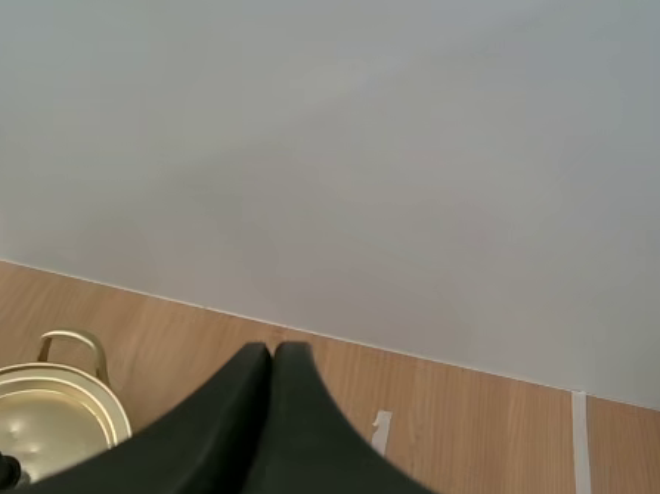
The range from the camera to the spot at pixel x=62, y=207 is 49.4 cm.
From the camera's viewpoint, the closer of the spot at pixel x=399, y=131 and the spot at pixel x=282, y=307 is the spot at pixel x=399, y=131.
The spot at pixel x=597, y=366 has a depth from the camera of 47.4 cm.
